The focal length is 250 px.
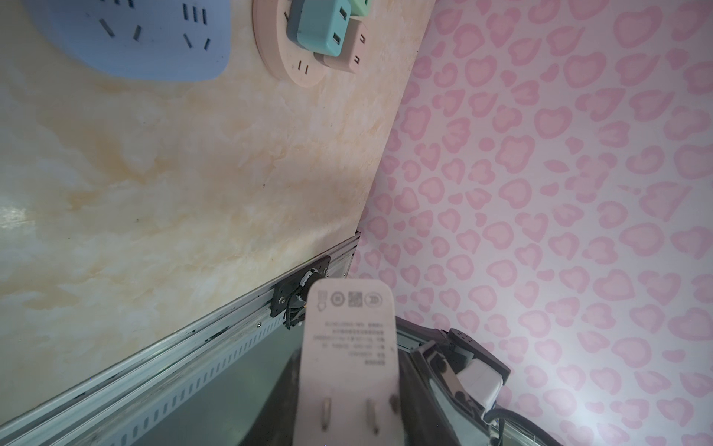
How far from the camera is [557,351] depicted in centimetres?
65.5

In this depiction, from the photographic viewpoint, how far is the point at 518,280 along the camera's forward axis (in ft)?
2.19

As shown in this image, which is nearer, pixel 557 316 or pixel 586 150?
pixel 586 150

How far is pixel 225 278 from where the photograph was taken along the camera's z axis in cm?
32.6

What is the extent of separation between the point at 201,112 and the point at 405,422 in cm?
24.9

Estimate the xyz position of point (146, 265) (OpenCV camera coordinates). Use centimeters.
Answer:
(-18.3, 3.7, 22.7)

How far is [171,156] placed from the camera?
0.685ft

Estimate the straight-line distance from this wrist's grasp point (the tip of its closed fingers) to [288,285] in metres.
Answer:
0.40

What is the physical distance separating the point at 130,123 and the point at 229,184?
0.341 feet

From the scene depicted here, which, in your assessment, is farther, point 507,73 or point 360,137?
point 507,73

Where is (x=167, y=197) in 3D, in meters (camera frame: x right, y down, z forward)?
(-0.158, -0.021, 0.219)

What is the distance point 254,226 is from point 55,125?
206 mm

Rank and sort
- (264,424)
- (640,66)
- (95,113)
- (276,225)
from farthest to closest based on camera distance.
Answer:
(640,66)
(276,225)
(95,113)
(264,424)

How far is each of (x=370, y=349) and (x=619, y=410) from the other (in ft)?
3.10

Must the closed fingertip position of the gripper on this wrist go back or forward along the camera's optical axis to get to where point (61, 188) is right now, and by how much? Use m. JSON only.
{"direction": "forward", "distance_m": 0.064}

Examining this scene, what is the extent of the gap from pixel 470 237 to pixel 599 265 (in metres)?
0.28

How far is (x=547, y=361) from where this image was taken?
0.67 meters

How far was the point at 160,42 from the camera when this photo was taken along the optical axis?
0.15 metres

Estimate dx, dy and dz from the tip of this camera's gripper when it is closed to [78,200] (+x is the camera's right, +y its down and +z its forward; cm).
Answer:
(-18.0, -6.5, 7.4)

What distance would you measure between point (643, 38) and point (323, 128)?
68.6 centimetres

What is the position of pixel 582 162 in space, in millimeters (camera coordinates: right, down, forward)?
(547, -132, 576)

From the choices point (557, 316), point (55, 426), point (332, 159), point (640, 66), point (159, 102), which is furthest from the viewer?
point (557, 316)

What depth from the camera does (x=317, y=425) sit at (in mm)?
73

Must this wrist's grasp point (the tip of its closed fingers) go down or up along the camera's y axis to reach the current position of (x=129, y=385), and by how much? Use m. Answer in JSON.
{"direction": "down", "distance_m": 0.107}

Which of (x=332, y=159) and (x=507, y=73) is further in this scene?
(x=507, y=73)

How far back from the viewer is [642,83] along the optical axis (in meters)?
0.52

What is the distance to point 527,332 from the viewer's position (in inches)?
26.59
